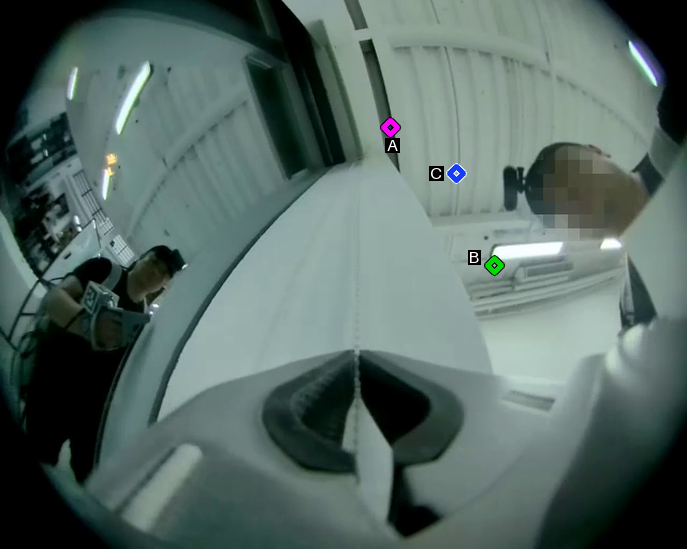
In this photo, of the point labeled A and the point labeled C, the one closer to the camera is the point labeled A.
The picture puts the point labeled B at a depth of 1.705 m.
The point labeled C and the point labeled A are 0.708 m apart.
